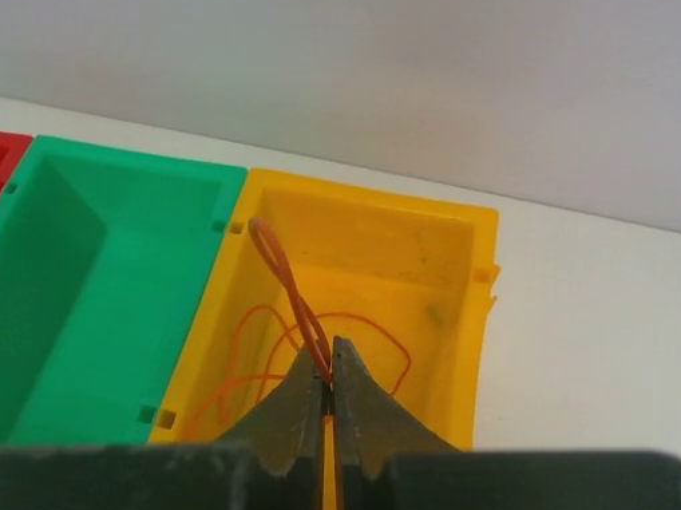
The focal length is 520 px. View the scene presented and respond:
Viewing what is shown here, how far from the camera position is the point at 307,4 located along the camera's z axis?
0.860ft

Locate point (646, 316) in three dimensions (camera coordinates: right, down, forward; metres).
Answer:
(0.174, 0.035, 0.295)

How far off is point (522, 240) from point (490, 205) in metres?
0.03

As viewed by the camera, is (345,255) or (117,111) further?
(117,111)

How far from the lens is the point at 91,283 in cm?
31.7

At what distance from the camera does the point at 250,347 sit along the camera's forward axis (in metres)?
0.27

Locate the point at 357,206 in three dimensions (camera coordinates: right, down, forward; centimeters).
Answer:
(0.8, -2.3, 25.1)

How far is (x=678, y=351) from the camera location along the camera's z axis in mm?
284

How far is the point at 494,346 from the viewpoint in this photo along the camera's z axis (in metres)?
0.29

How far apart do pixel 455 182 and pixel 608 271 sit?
0.348 ft

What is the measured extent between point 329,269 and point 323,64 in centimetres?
11.4

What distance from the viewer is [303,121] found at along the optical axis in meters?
0.33

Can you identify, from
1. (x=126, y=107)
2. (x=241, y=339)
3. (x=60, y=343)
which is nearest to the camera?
(x=241, y=339)

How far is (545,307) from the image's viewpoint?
30.1 centimetres

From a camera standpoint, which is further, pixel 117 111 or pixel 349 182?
pixel 117 111

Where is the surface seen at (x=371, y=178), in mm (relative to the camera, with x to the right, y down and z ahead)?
(20, -50, 351)

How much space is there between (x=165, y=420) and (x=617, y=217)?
283 mm

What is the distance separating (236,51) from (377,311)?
168 mm

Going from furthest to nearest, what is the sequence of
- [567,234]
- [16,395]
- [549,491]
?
[567,234] → [16,395] → [549,491]

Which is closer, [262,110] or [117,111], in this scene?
[262,110]

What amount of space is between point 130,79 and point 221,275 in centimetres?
19.3

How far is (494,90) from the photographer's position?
0.27 meters

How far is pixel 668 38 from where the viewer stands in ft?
0.74
